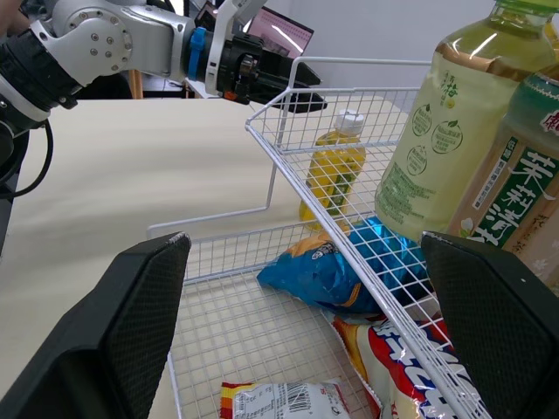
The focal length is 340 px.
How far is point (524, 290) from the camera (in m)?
0.066
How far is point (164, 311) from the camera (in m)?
0.080
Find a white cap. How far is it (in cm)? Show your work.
Location: (350, 122)
Endpoints: (336, 118), (362, 127)
Apparent size = sqrt((362 - 336)^2 + (127 - 118)^2) = 28 px
Physical size: about 3.0 cm
Depth = focal length * physical size / apparent size = 340 * 3.0 / 28 = 36.4 cm
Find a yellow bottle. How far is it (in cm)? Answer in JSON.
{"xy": [334, 169], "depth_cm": 37.2}
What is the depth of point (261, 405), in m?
0.238
